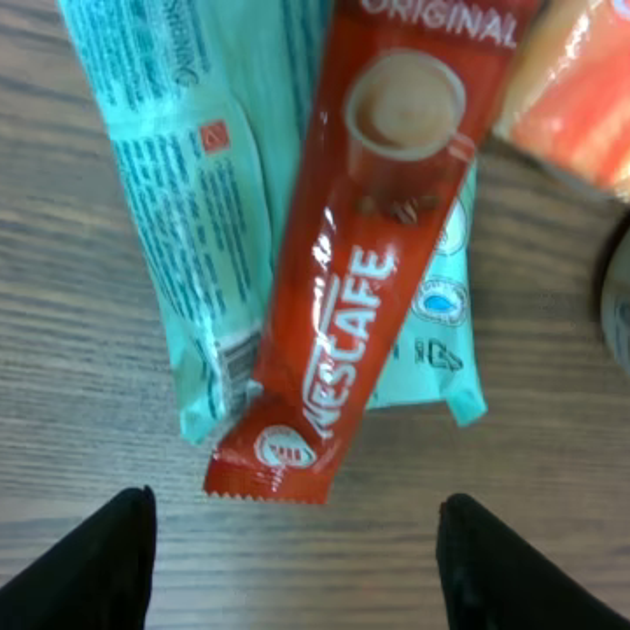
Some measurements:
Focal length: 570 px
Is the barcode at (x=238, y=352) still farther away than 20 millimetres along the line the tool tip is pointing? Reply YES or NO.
YES.
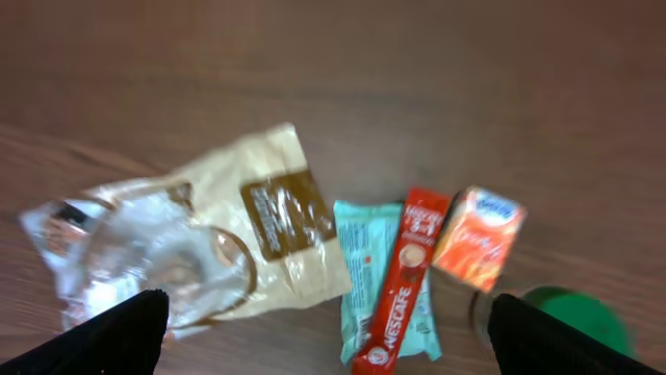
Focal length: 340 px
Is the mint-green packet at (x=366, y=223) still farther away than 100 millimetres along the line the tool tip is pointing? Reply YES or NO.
YES.
